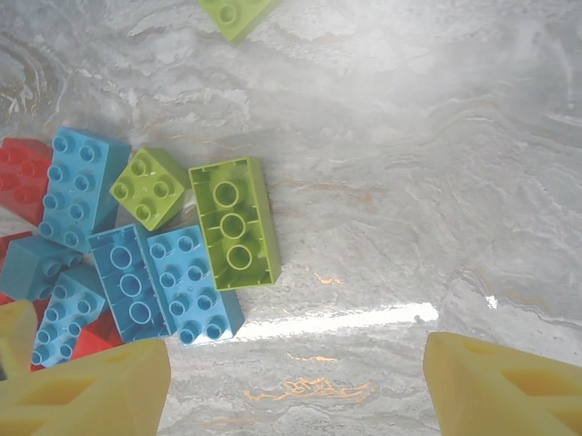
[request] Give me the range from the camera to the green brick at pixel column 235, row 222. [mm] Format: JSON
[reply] {"value_mm": 182}
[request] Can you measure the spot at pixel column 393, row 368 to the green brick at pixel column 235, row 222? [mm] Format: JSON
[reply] {"value_mm": 118}
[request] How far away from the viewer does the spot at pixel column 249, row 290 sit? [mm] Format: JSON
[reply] {"value_mm": 203}
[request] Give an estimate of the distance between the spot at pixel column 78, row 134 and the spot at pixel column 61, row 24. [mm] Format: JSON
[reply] {"value_mm": 69}
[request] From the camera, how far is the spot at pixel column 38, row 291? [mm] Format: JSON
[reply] {"value_mm": 196}
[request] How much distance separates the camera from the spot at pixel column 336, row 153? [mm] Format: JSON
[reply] {"value_mm": 181}
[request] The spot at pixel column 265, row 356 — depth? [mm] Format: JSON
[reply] {"value_mm": 208}
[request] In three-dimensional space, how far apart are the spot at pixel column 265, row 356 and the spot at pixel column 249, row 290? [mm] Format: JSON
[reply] {"value_mm": 42}
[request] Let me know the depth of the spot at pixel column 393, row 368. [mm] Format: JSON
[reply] {"value_mm": 195}
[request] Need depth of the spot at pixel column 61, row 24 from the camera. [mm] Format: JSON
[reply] {"value_mm": 196}
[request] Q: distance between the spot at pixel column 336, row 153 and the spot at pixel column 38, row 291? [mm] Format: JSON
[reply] {"value_mm": 180}
